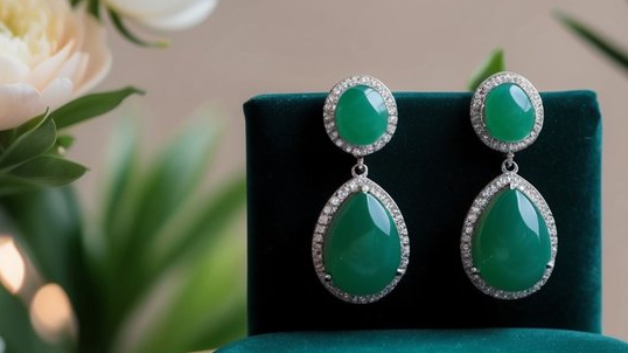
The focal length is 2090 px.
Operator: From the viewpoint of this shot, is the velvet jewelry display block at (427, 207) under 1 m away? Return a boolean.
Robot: True
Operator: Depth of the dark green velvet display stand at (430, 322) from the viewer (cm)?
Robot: 48.1 cm.
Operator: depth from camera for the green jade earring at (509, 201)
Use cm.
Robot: 46.9 cm.
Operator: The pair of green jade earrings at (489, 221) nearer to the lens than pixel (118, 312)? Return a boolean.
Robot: True
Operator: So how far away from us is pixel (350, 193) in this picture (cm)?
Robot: 46.8 cm.
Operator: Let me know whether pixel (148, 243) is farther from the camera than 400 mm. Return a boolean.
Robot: True
